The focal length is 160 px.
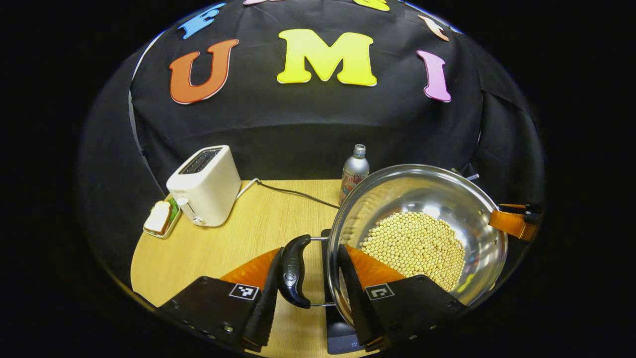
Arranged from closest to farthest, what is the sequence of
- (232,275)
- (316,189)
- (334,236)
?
(232,275), (334,236), (316,189)

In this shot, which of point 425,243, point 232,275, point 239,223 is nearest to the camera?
point 232,275

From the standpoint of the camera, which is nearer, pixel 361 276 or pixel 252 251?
pixel 361 276

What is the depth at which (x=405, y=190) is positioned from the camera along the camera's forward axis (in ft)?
0.714

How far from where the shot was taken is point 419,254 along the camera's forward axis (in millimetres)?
162

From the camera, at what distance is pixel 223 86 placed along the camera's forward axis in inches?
15.50

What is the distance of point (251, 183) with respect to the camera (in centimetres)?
50.3

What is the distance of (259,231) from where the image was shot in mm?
355

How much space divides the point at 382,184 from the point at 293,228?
0.848ft

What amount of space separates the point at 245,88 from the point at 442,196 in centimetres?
65.0

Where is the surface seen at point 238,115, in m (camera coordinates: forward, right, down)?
(0.479, -0.285, -0.271)

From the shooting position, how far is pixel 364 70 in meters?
0.413

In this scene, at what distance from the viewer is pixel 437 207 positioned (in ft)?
0.697

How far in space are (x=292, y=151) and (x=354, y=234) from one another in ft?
1.552

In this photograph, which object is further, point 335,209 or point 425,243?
point 335,209

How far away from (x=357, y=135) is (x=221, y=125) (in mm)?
509

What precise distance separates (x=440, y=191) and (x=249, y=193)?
0.502m

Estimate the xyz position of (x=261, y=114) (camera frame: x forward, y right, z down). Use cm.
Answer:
(49.5, -19.9, -27.2)

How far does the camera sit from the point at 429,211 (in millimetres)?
216

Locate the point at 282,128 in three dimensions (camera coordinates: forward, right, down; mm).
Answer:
(532, -124, -215)

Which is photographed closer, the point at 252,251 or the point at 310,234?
the point at 252,251

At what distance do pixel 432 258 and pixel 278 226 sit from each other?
13.27 inches

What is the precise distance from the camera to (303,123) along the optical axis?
0.529m
